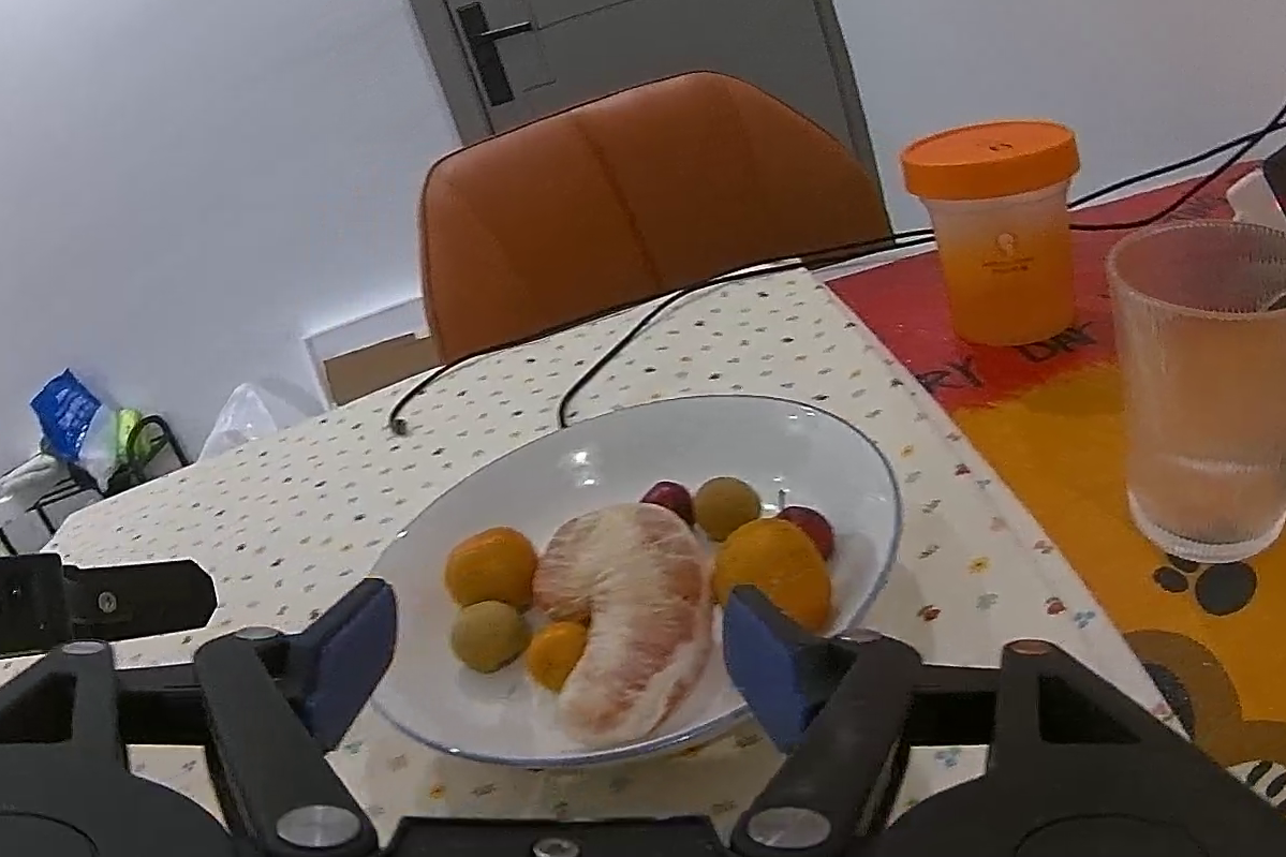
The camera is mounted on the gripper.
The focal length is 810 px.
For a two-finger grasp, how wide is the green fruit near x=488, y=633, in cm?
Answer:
2.9
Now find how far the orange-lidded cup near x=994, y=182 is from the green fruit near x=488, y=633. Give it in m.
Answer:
0.310
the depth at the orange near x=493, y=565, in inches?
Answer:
12.1
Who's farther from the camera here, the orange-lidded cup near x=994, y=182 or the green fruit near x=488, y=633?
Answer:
orange-lidded cup
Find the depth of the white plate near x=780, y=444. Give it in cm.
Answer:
32.3
